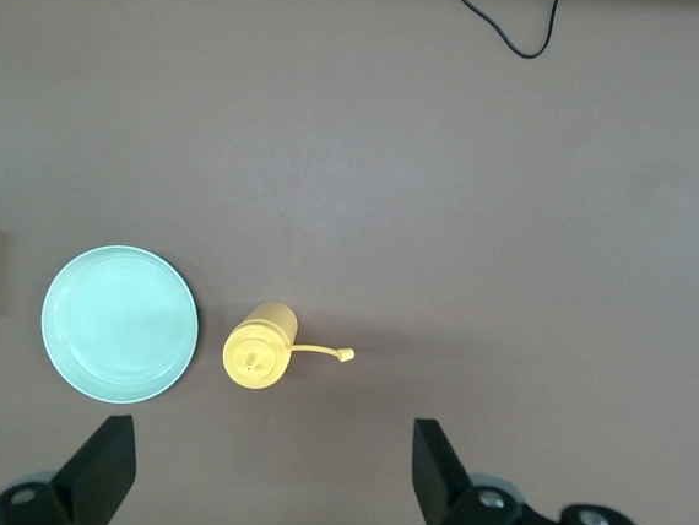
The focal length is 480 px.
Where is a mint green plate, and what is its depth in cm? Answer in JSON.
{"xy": [119, 314], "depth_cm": 60.5}
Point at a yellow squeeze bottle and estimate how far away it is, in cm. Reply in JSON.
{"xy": [255, 353], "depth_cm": 43.6}
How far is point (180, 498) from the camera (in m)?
0.62
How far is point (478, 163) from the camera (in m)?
0.59
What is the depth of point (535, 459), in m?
0.60
